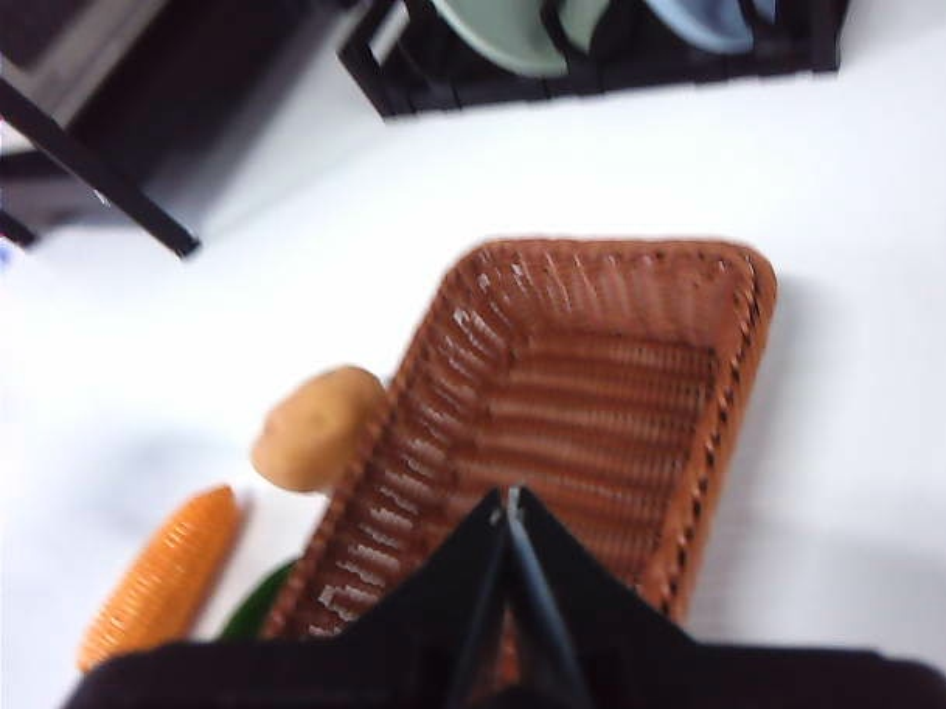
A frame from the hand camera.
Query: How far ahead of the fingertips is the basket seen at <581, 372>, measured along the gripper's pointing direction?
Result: 10.6 inches
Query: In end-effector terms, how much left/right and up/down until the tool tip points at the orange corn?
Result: left 8.6 inches, down 8.6 inches
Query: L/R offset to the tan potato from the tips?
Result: left 4.5 inches
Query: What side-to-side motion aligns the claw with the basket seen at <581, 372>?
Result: right 1.7 inches
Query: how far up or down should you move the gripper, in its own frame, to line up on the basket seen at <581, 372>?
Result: down 3.1 inches
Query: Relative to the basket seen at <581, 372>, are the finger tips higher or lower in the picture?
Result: lower
